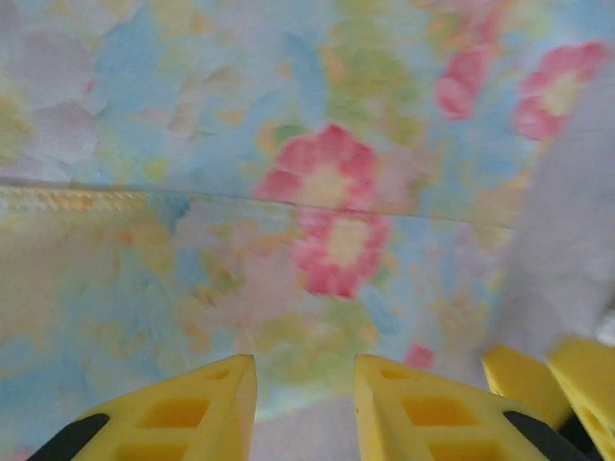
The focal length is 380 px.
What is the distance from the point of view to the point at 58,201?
0.338 ft

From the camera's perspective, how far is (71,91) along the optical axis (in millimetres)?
99

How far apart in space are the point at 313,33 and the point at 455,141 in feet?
0.30

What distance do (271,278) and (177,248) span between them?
0.04 metres

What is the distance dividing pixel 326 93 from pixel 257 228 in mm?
55

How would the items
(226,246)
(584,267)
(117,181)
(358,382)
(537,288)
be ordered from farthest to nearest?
(584,267) > (537,288) > (226,246) > (117,181) > (358,382)

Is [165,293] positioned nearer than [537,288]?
Yes

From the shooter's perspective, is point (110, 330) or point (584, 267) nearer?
point (110, 330)

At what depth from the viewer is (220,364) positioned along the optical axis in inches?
3.29

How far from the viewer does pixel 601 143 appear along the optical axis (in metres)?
0.27

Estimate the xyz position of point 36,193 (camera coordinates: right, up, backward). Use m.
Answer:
(-0.071, 0.010, -0.100)

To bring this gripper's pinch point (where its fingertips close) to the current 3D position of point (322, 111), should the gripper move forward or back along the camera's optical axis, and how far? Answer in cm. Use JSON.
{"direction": "forward", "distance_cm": 4.5}

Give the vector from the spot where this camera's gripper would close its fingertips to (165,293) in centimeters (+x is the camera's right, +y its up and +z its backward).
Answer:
(-4.6, 1.5, -3.3)

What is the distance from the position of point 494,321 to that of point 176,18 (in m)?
0.26

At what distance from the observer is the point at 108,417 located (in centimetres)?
6.2

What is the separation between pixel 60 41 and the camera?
0.10m

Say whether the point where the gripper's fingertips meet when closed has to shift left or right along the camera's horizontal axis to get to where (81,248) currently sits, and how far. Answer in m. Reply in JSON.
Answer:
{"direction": "left", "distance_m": 0.065}

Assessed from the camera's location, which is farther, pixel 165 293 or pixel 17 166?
pixel 165 293

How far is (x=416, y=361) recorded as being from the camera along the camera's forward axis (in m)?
0.21

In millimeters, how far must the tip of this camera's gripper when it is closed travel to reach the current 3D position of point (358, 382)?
14

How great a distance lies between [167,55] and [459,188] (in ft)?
0.49

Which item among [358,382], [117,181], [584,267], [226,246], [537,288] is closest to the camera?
[358,382]

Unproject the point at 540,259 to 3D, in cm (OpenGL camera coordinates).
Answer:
(17.3, -2.0, -27.2)

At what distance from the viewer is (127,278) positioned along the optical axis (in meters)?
0.12

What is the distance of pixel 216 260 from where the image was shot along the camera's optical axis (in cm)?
13.2

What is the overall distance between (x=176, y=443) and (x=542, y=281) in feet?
1.00

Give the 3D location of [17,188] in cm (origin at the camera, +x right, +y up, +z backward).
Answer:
(-7.5, 1.1, -9.8)
